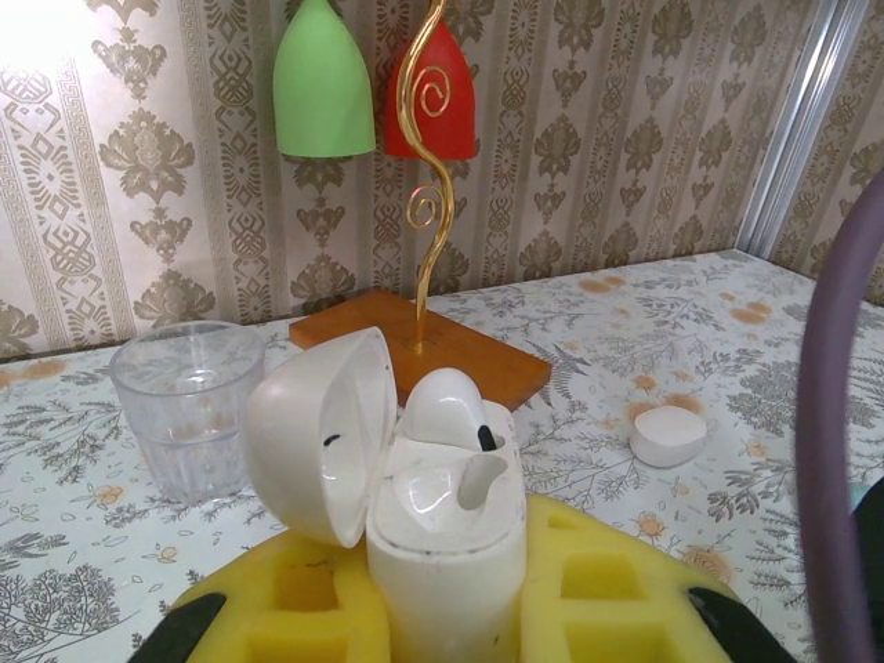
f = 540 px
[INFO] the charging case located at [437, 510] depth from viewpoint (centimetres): 7
